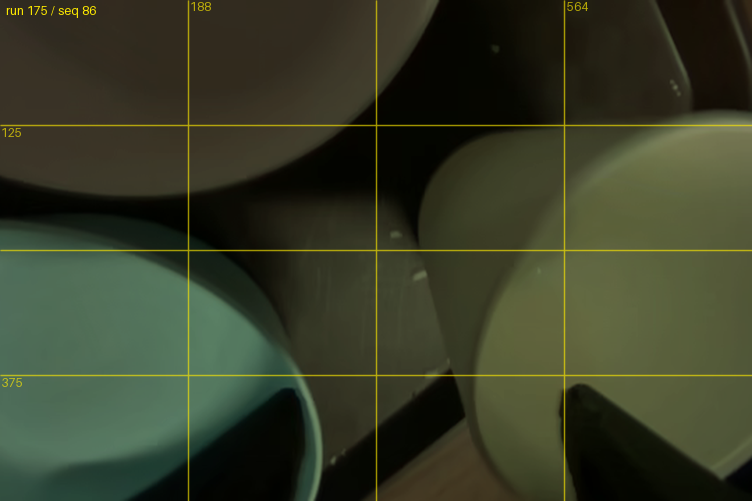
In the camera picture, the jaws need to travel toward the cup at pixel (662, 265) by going up.
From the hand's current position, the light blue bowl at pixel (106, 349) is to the left.
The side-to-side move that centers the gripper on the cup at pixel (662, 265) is 5.8 centimetres to the right.
